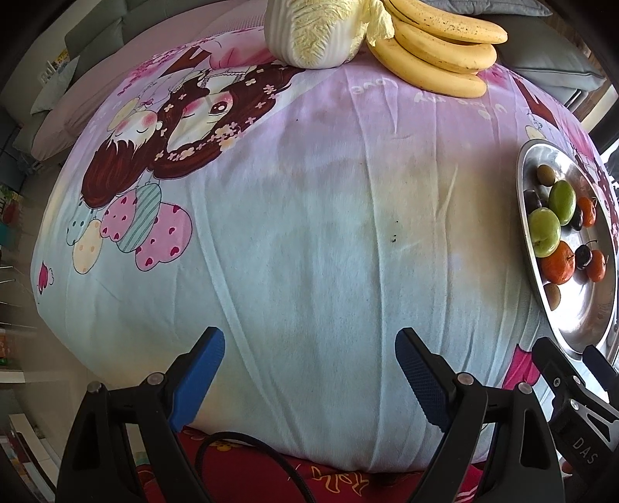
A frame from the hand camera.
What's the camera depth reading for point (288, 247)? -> It's 16.8 cm away.
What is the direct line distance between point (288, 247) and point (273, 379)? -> roughly 9.4 cm
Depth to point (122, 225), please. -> 19.0 cm or so.
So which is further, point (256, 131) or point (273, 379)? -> Point (256, 131) sits farther back.
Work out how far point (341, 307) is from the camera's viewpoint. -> It's about 15.6 cm away.
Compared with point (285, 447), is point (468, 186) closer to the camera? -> No
